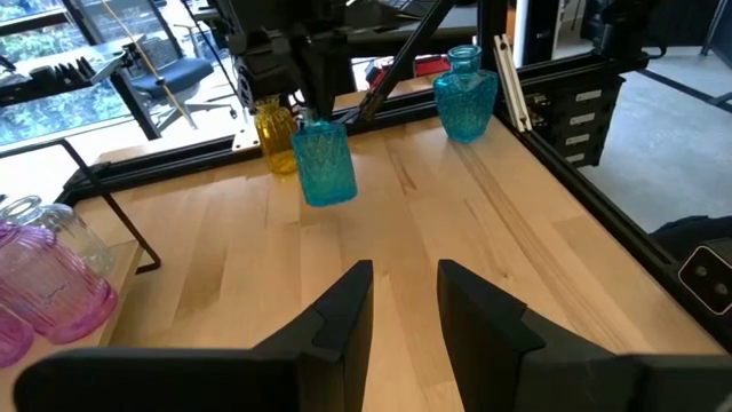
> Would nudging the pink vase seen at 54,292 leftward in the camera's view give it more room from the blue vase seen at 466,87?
Yes
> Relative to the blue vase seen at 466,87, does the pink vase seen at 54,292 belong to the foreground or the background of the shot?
The foreground
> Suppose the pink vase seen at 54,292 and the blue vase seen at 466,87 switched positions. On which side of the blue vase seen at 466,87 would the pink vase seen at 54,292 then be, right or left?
Right
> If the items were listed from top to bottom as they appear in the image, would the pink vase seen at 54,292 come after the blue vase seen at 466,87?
Yes
